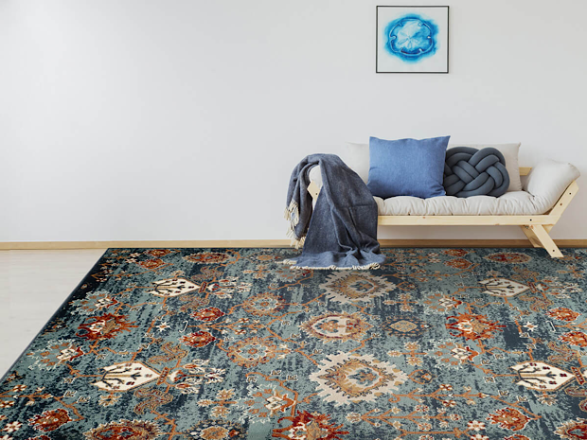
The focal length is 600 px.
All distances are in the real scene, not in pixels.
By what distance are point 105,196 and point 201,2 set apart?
65.1 inches

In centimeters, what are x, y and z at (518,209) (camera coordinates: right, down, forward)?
(151, -7, 400)

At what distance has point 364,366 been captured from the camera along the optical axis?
2.73m

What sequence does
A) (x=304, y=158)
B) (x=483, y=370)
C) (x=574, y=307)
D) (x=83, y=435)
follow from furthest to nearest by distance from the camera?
(x=304, y=158), (x=574, y=307), (x=483, y=370), (x=83, y=435)

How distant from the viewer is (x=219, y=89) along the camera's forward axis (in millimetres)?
4527

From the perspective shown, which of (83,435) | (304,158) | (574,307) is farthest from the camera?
(304,158)

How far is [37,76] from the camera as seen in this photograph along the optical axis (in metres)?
4.50

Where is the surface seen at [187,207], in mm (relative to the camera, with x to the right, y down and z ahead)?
(-834, -97, 4699)

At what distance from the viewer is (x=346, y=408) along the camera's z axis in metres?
2.39

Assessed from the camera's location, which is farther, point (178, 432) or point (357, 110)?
point (357, 110)

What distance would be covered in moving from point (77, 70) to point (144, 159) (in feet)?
2.70

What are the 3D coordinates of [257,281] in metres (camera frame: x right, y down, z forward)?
(-0.23, 0.40, 3.85)

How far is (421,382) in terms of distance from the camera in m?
2.58

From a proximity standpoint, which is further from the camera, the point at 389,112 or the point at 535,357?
the point at 389,112

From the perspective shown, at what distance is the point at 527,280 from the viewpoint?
3775 mm

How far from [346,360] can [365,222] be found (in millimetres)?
1323

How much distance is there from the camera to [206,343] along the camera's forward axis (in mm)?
2982

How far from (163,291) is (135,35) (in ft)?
6.60

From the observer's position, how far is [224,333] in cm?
311

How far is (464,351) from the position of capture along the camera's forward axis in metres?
2.85

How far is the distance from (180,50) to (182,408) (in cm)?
292

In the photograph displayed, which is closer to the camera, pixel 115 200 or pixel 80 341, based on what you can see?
pixel 80 341

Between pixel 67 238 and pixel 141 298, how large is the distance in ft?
4.81
